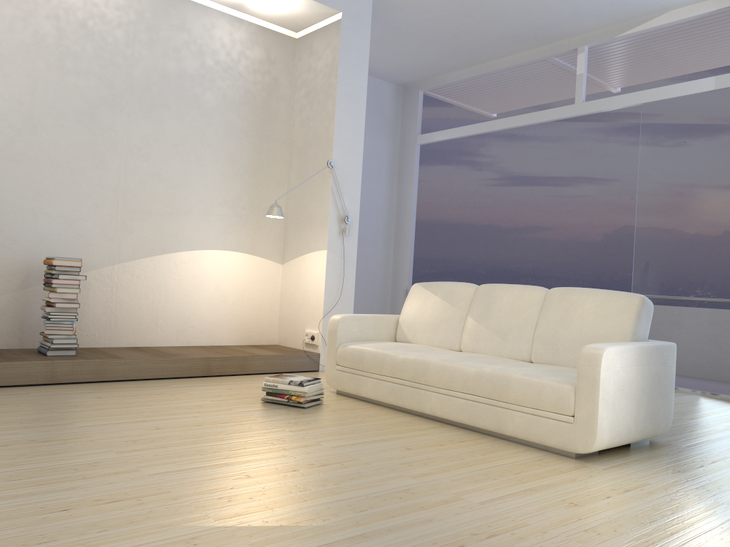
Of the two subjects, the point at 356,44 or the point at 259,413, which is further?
the point at 356,44

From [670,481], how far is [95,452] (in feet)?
8.29

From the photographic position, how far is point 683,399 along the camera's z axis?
5.32 metres

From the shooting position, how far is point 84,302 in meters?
4.99

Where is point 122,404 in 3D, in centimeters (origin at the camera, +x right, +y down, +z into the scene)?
(-142, 77, 372)

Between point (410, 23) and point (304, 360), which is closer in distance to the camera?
point (304, 360)

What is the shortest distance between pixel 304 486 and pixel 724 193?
4890 millimetres

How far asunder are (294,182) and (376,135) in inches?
107

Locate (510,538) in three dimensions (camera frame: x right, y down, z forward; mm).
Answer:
(470, 855, 2036)

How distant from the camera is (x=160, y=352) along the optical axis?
4963 millimetres

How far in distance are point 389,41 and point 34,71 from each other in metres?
3.86

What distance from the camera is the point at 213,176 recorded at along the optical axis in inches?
224

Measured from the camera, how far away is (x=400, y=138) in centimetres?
879

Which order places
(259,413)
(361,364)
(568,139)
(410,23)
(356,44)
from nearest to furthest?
(259,413), (361,364), (356,44), (410,23), (568,139)

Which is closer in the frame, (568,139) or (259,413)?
(259,413)

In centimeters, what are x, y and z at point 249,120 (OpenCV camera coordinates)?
(-108, -143, 591)

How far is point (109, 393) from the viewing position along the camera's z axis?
13.2 feet

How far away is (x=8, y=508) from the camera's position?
203 centimetres

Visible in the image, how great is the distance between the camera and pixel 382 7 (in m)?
6.32

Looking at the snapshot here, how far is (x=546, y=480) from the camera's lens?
2.71m

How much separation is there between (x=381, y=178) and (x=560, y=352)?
5.21 m

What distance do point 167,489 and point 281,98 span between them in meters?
4.56

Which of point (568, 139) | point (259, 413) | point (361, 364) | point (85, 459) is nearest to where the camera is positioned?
point (85, 459)
